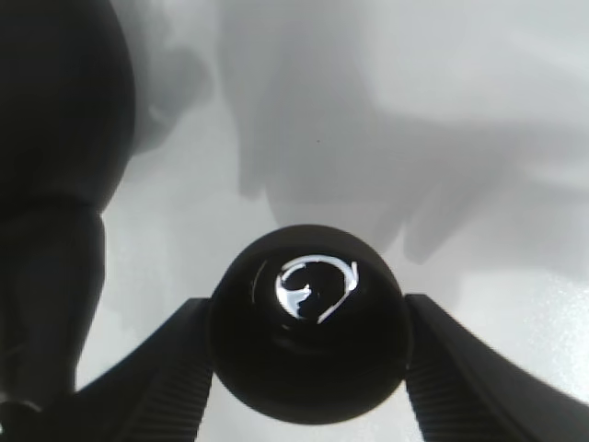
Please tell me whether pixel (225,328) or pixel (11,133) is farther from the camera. pixel (11,133)
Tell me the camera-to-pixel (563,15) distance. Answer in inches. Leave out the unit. 5.5
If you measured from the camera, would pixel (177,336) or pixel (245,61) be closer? pixel (177,336)
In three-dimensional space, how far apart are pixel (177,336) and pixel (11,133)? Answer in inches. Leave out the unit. 2.8
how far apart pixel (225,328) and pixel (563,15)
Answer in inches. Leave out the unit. 5.3
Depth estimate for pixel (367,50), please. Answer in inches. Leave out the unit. 6.2
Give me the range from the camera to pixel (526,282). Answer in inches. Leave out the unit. 6.0
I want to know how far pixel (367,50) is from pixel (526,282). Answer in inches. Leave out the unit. 3.7
